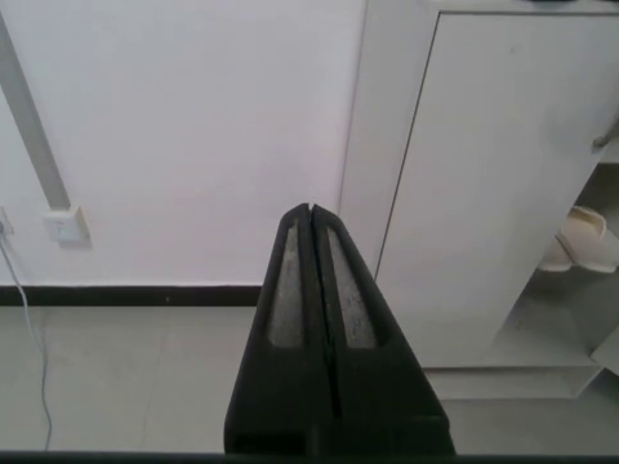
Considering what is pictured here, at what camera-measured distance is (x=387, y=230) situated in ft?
1.821

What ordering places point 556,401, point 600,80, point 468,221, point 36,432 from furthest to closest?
point 556,401 → point 36,432 → point 468,221 → point 600,80

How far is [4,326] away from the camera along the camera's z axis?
0.892 m

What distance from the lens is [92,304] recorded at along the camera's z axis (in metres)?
0.944

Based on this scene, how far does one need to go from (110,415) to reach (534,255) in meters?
0.808

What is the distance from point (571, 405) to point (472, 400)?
22.0 cm

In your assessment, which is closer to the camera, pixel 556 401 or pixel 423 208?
pixel 423 208

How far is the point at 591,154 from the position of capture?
0.517 meters

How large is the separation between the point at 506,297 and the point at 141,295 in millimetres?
750

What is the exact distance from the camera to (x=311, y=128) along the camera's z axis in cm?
74.0

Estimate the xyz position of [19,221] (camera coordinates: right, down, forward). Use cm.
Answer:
(-58.6, -2.2, 79.3)

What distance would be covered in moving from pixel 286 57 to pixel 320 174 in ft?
0.734

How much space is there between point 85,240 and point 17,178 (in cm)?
17.5

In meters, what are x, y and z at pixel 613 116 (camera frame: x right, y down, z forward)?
(0.333, -0.127, 0.487)

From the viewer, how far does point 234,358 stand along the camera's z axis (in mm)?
888

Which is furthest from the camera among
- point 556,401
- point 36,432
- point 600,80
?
point 556,401

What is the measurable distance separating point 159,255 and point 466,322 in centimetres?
61.9

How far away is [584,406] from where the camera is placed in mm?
947

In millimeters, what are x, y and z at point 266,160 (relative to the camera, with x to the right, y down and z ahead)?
(-83, -132, 771)

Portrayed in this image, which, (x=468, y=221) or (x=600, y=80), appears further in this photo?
(x=468, y=221)

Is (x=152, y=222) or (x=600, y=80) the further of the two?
(x=152, y=222)

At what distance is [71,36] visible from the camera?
23.83 inches

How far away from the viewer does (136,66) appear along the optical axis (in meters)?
0.644
